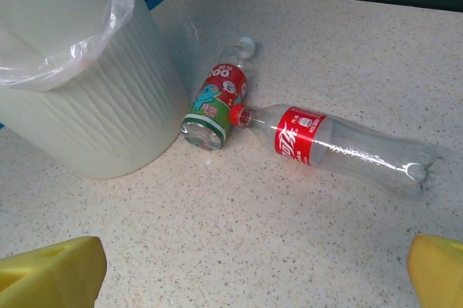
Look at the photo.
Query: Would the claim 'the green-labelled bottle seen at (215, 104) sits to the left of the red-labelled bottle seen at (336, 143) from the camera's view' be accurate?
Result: yes
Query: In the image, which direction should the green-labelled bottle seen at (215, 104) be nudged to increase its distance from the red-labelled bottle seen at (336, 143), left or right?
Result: left
